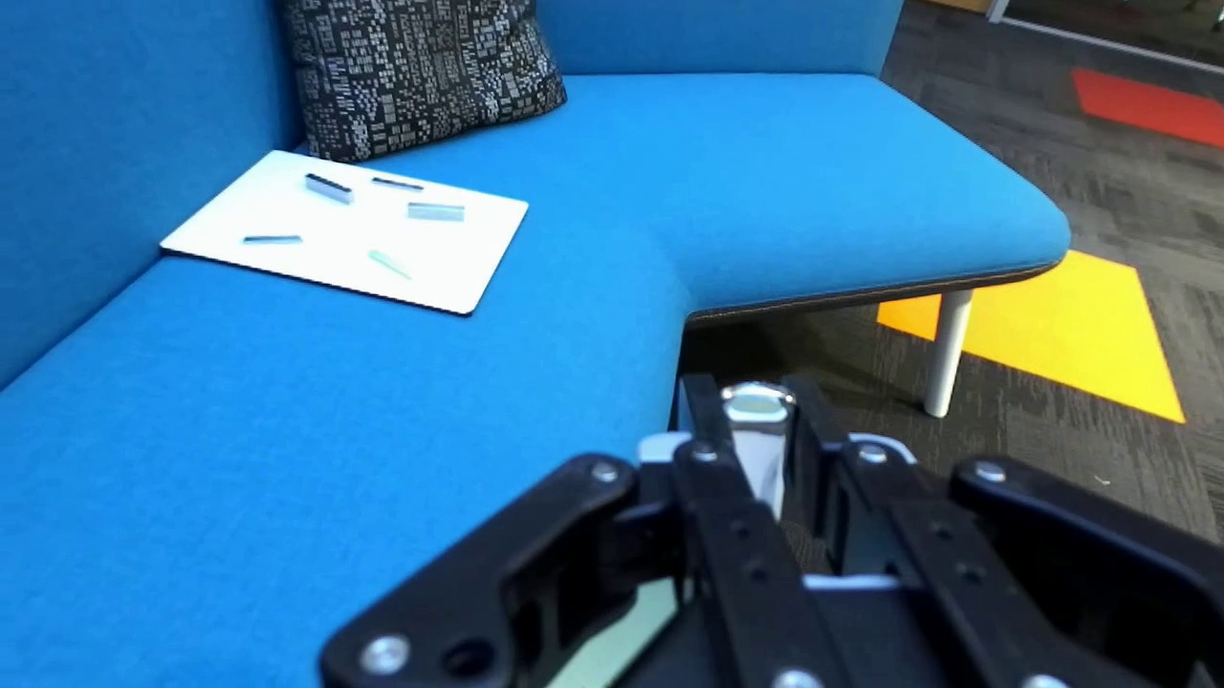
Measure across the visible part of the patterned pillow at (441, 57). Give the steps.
Real size ~ 30.8 cm
Endpoints: (299, 84), (543, 39)
Size in the image = sqrt((543 - 299)**2 + (84 - 39)**2) = 248 px
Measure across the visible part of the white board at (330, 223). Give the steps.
Real size ~ 28.7 cm
Endpoints: (213, 199), (501, 259)
Size in the image = sqrt((501 - 213)**2 + (259 - 199)**2) = 294 px
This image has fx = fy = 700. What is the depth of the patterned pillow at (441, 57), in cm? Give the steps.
Depth = focal length * real size / size in the image = 700 * 30.8 / 248 = 86.9 cm
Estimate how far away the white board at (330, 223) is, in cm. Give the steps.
Depth = focal length * real size / size in the image = 700 * 28.7 / 294 = 68.3 cm
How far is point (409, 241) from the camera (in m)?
0.681
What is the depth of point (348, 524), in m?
0.482
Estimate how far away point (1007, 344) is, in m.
1.412
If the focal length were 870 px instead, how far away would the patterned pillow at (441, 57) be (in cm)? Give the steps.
Depth = focal length * real size / size in the image = 870 * 30.8 / 248 = 108.0 cm
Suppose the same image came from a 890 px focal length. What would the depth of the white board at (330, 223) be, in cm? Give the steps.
Depth = focal length * real size / size in the image = 890 * 28.7 / 294 = 86.9 cm
